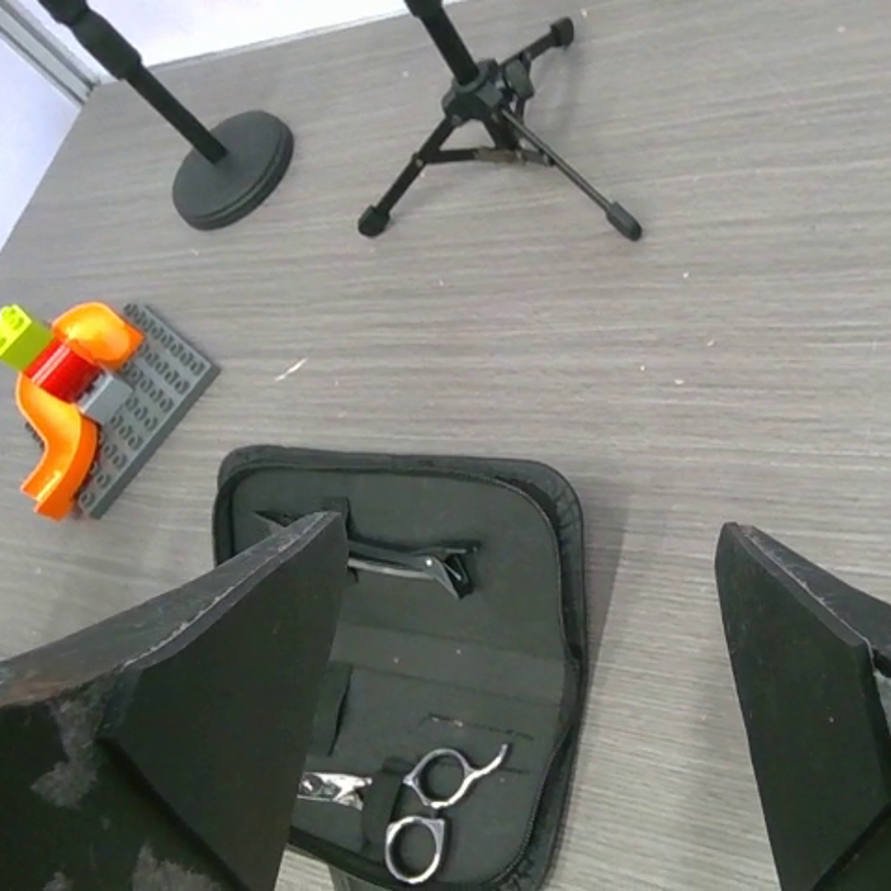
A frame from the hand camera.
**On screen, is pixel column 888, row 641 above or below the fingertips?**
below

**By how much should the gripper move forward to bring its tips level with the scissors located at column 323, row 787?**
3.4 cm

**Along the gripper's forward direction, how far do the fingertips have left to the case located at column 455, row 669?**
7.5 cm

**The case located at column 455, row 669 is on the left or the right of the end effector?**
left

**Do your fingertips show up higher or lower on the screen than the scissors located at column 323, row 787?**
higher

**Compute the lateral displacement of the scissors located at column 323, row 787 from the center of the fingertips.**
left 9.6 cm

